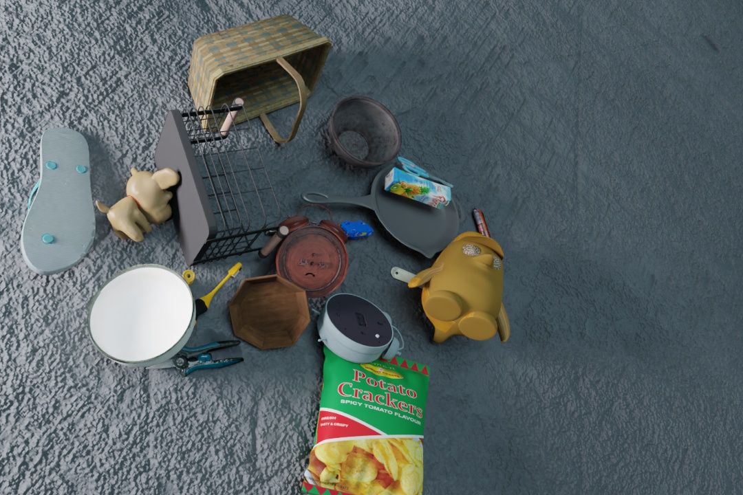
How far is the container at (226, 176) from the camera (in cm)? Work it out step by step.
Opposite edges: (199, 110), (233, 256)
Real size parallel to the image plane ≈ 23.7 cm
Size in the image = √((233 − 199)² + (256 − 110)²) = 150 px
Focal length ≈ 630 px
Depth = focal length × real size ÷ size in the image = 630 × 23.7 ÷ 150 = 99.5 cm
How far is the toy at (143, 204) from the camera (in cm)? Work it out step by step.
Opposite edges: (112, 230), (176, 171)
Real size parallel to the image plane ≈ 13.5 cm
Size in the image = √((176 − 112)² + (230 − 171)²) = 87 px
Depth = focal length × real size ÷ size in the image = 630 × 13.5 ÷ 87 = 97.8 cm
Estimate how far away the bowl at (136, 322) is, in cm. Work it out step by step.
Opposite edges: (88, 315), (195, 315)
Real size parallel to the image plane ≈ 15.6 cm
Size in the image = 195 − 88 = 107 px
Depth = focal length × real size ÷ size in the image = 630 × 15.6 ÷ 107 = 91.9 cm
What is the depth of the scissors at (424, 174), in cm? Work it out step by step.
Opposite edges: (397, 156), (453, 187)
Real size parallel to the image plane ≈ 12.3 cm
Size in the image = √((453 − 397)² + (187 − 156)²) = 64 px
Depth = focal length × real size ÷ size in the image = 630 × 12.3 ÷ 64 = 121.1 cm
